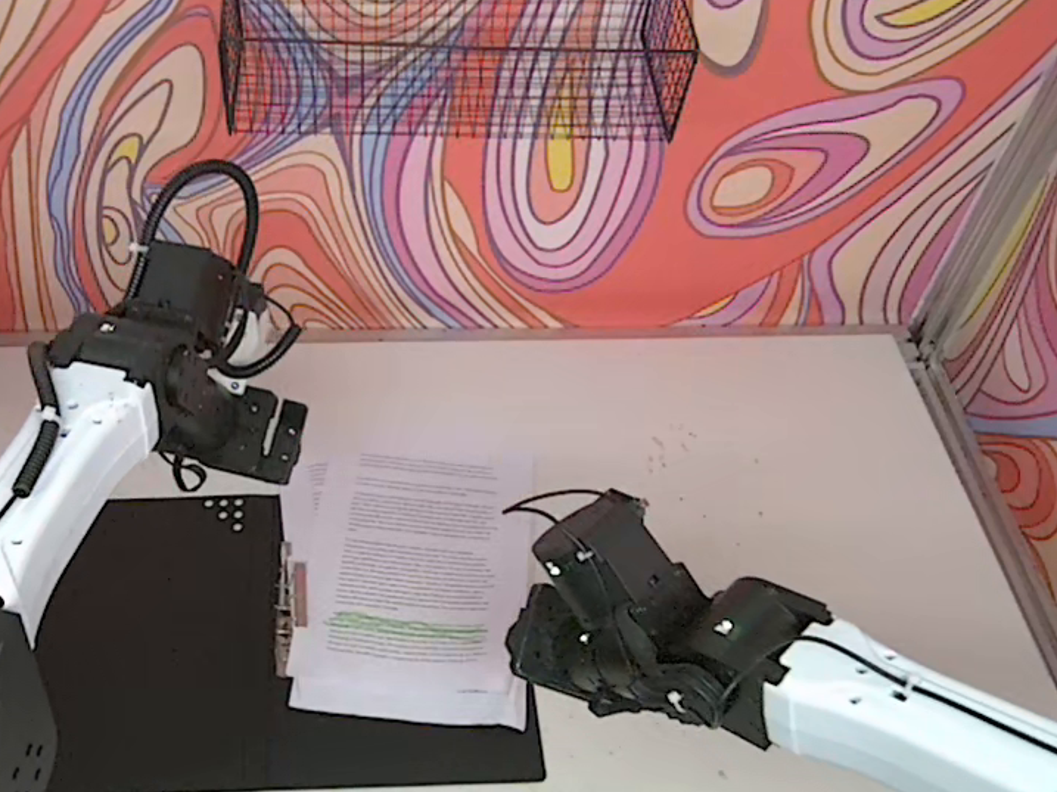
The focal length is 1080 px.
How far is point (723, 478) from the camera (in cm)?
112.0
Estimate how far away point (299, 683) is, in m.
0.953
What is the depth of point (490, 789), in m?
0.893
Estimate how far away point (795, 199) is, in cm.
115.4
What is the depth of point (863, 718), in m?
0.528
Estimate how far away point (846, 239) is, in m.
1.193
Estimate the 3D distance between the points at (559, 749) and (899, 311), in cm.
72.2
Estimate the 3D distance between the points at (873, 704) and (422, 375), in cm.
78.7
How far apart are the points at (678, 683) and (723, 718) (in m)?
0.037
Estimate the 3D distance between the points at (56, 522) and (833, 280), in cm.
100.6
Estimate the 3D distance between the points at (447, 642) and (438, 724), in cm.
7.4
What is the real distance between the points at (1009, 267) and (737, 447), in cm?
35.1
